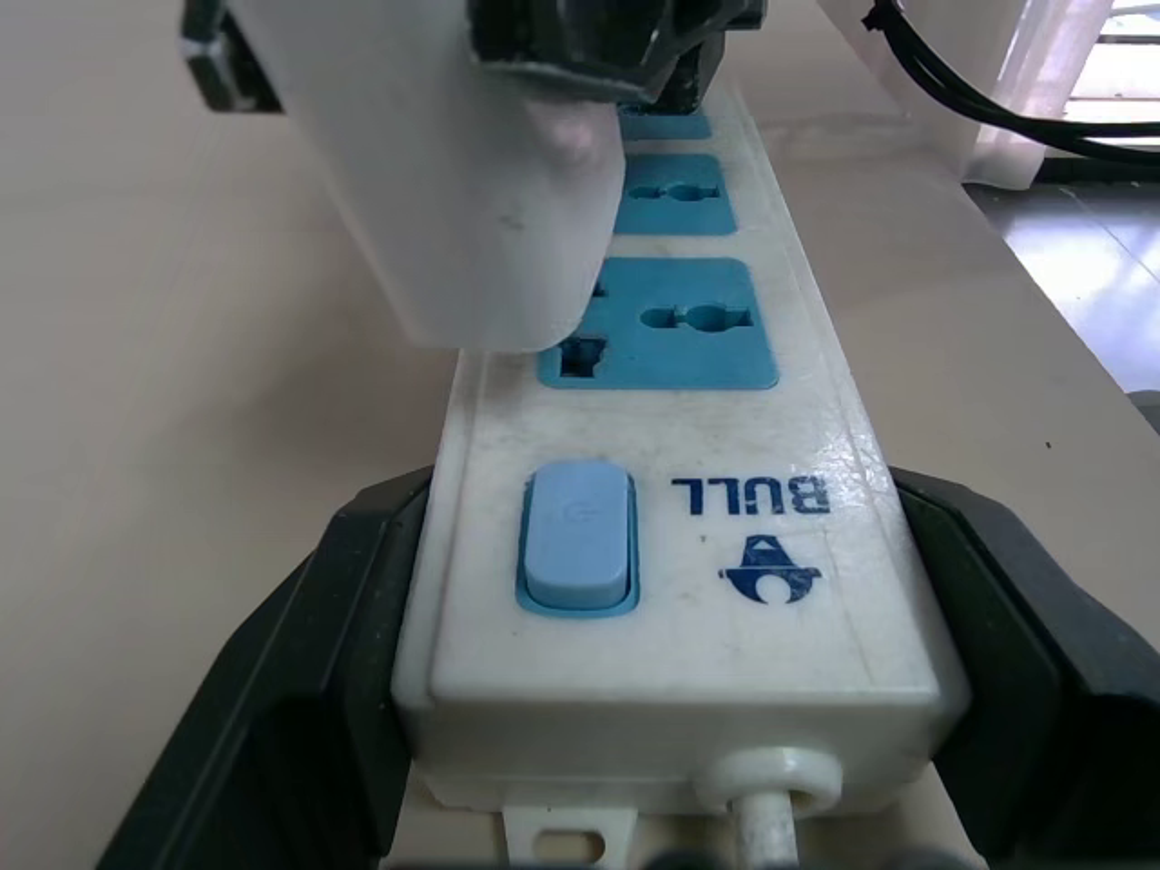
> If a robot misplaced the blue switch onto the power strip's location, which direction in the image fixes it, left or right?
left
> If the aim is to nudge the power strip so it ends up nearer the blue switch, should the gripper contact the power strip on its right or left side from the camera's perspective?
right
